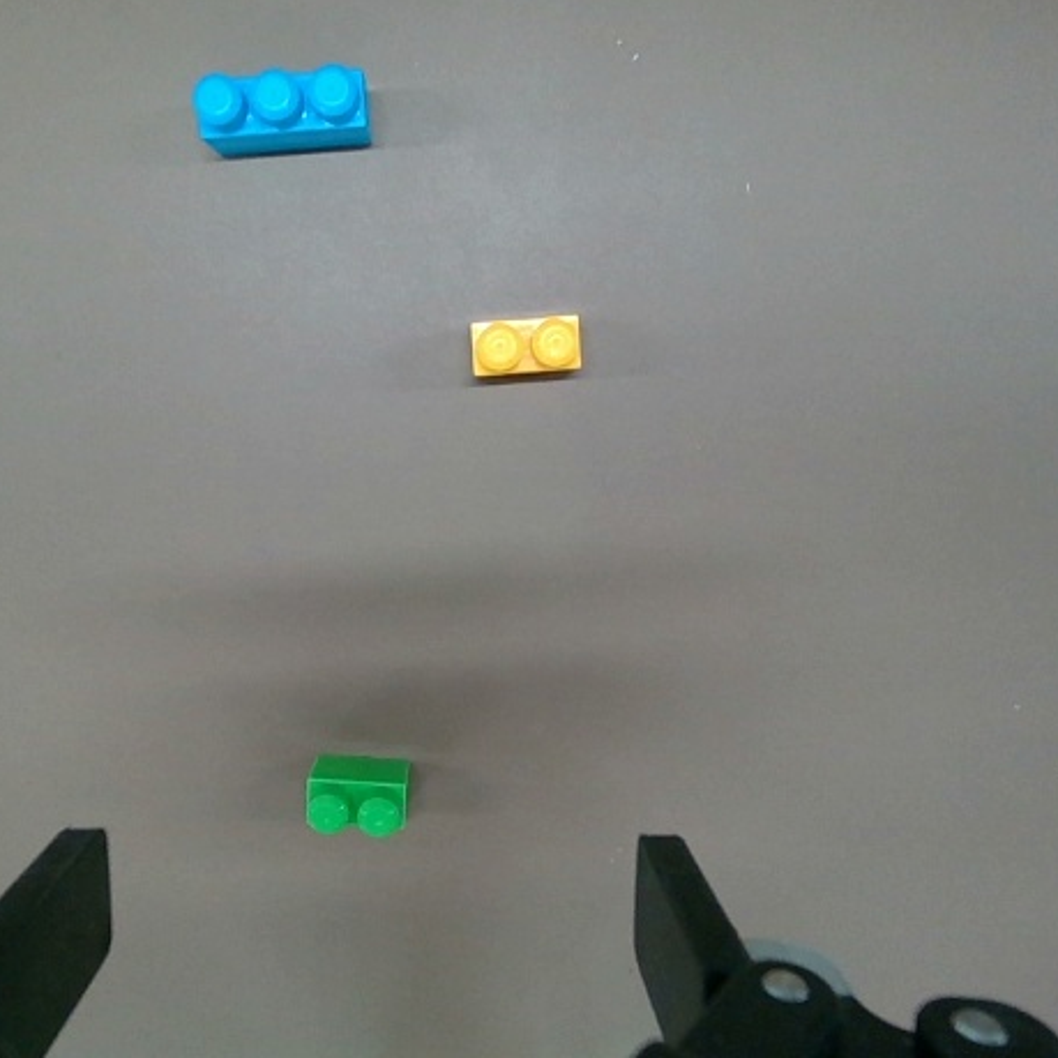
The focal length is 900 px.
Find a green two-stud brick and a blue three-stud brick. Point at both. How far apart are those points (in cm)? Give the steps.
Green two-stud brick: pixel (358, 794), depth ≈ 57.0 cm
Blue three-stud brick: pixel (284, 109), depth ≈ 49.0 cm
Difference in the image plane ≈ 40.3 cm
Depth difference = 57.0 − 49.0 = 8.0 cm
Distance = √(difference in the image plane² + depth difference²) = √(40.3² + 8.0²) = 41.1 cm
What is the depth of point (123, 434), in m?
0.569
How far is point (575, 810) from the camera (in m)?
0.603
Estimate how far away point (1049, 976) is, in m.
0.614
